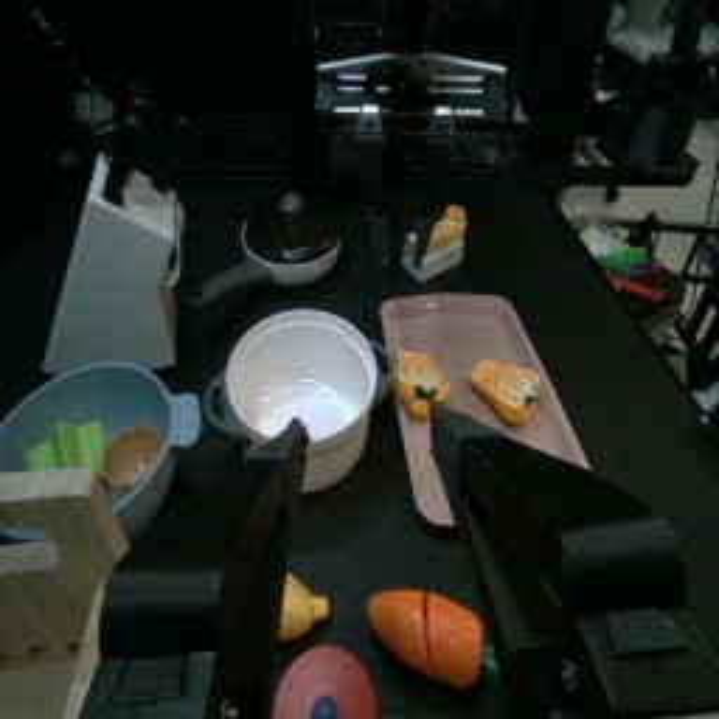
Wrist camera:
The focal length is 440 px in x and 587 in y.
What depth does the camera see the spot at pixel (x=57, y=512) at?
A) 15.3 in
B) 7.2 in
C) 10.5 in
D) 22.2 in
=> B
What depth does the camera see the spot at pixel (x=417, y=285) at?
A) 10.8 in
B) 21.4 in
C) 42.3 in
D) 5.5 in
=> B
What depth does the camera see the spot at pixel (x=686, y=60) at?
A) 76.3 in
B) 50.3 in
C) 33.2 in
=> C
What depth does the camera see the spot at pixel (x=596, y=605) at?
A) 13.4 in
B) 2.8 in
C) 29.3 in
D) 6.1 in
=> B
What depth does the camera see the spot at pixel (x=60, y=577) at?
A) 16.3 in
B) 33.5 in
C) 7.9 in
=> C
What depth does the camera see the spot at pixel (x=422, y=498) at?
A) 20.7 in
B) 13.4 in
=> B
